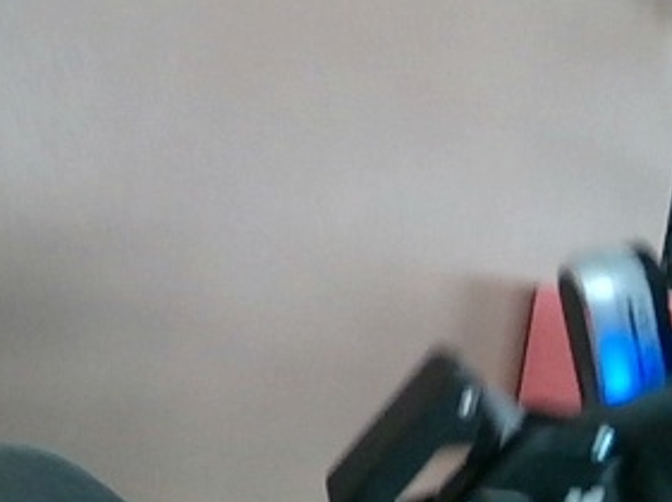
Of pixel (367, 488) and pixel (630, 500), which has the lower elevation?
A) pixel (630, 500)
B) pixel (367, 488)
B)
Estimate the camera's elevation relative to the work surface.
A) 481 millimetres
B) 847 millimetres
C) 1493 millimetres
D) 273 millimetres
A)
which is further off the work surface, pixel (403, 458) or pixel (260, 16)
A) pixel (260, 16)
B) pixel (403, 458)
B)
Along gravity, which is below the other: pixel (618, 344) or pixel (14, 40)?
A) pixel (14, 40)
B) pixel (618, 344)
A)
